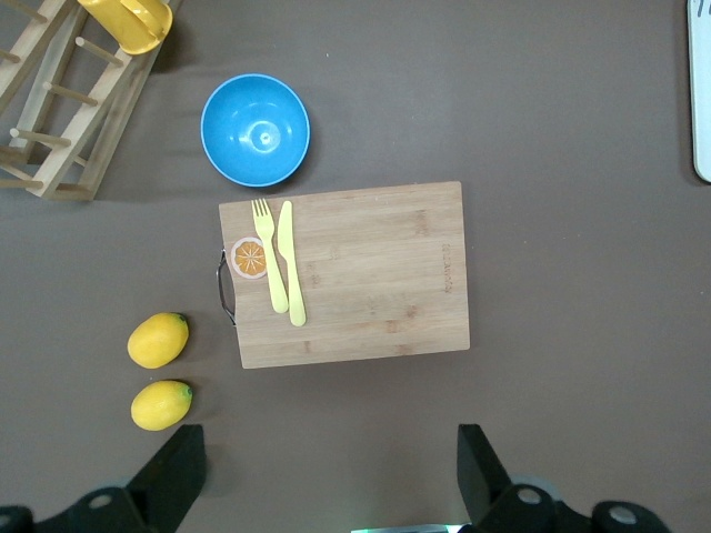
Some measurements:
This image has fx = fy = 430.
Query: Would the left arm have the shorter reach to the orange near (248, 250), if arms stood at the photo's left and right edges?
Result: Yes.
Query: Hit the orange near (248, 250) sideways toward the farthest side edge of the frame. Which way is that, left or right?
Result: Right.
